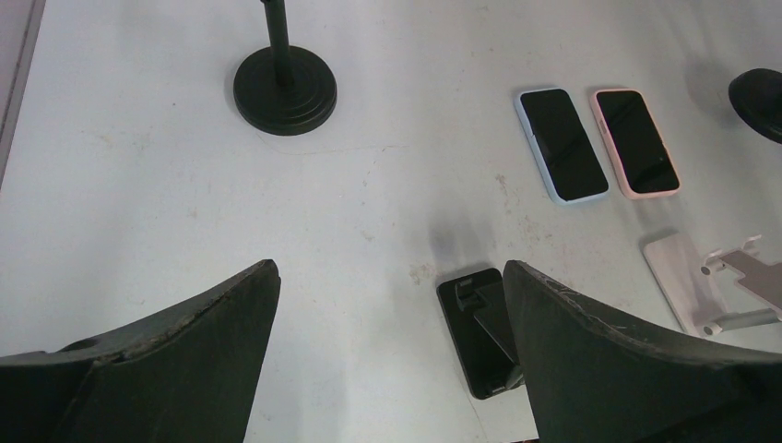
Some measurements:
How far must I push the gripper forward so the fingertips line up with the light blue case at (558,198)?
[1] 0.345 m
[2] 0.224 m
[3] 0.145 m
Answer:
[2]
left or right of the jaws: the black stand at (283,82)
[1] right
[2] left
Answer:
[2]
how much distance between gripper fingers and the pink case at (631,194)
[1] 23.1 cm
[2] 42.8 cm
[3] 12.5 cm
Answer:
[2]
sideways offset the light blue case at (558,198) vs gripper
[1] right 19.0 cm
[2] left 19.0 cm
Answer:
[1]
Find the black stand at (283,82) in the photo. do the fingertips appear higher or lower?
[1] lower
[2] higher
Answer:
[1]
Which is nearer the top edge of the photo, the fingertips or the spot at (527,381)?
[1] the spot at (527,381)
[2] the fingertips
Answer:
[2]
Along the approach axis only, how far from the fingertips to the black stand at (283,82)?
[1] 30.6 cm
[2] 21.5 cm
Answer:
[1]
